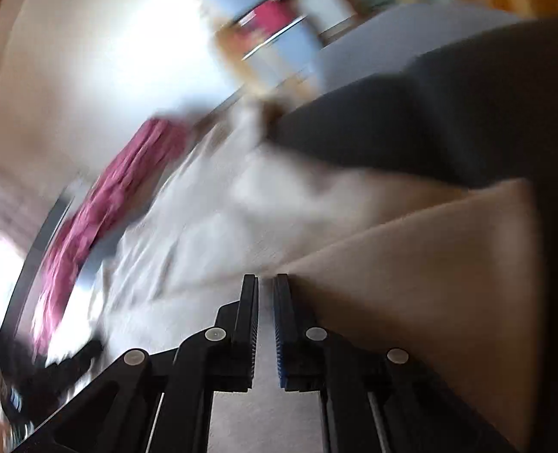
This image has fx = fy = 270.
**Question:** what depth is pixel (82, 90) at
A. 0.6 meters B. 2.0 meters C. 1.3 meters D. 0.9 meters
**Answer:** B. 2.0 meters

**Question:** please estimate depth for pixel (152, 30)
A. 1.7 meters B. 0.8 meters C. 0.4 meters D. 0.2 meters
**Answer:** A. 1.7 meters

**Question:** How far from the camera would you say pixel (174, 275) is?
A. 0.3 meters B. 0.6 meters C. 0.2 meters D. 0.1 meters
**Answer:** C. 0.2 meters

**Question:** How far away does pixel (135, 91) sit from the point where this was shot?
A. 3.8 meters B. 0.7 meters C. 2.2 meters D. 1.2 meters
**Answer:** C. 2.2 meters

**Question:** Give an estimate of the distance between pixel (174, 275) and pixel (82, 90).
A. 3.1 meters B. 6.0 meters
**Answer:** A. 3.1 meters

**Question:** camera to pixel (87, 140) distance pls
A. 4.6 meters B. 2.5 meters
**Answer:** B. 2.5 meters

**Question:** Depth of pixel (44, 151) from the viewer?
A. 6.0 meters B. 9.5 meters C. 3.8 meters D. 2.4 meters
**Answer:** D. 2.4 meters

